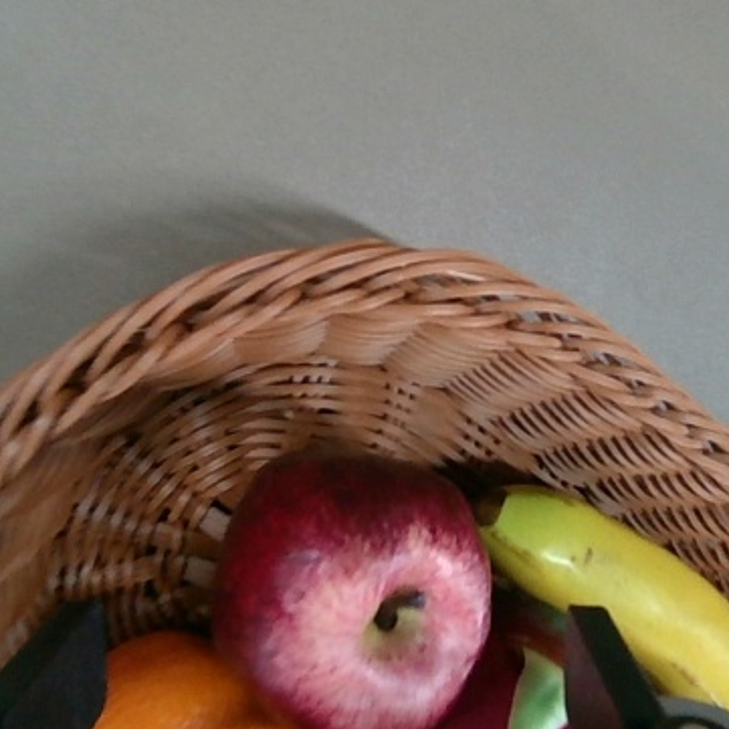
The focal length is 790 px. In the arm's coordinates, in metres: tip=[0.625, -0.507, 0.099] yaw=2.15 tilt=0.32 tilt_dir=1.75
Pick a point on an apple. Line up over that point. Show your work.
Apple: at (352, 568)
Spot straight below the gripper: (323, 623)
Error right in the picture ≈ 0.008 m
Error up in the picture ≈ 0.012 m
Picture right, in the arm's axes = (cos(yaw), sin(yaw)) = (cos(2.15), sin(2.15)) = (-0.547, 0.837)
Picture up, in the arm's axes = (-sin(yaw), cos(yaw)) = (-0.837, -0.547)
Move = error right * picture right + error up * picture up = 0.008 * (-0.547, 0.837) + 0.012 * (-0.837, -0.547) = (-0.014, 0.000) m
New position = tip + move = (0.625, -0.507) + (-0.014, 0.000) = (0.611, -0.507) m
Length of the move = sqrt((-0.014)^2 + 0.000^2) = 0.014 m
Lined up before moving (within 0.02 m)? 0.014 < 0.02, so yes
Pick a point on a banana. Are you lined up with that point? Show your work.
Banana: at (554, 546)
Spot straight below the gripper: (323, 623)
Error right in the picture ≈ 0.086 m
Error up in the picture ≈ -0.017 m, after correcting for the viewing angle (in raw pixels, the point is above the landing spot)
Picture right, in the arm's axes = (cos(yaw), sin(yaw)) = (cos(2.15), sin(2.15)) = (-0.547, 0.837)
Picture up, in the arm's axes = (-sin(yaw), cos(yaw)) = (-0.837, -0.547)
Move = error right * picture right + error up * picture up = 0.086 * (-0.547, 0.837) + (-0.017) * (-0.837, -0.547) = (-0.033, 0.081) m
New position = tip + move = (0.625, -0.507) + (-0.033, 0.081) = (0.592, -0.426) m
Length of the move = sqrt((-0.033)^2 + 0.081^2) = 0.087 m
Lined up (within 0.02 m)? 0.087 >= 0.02, so no
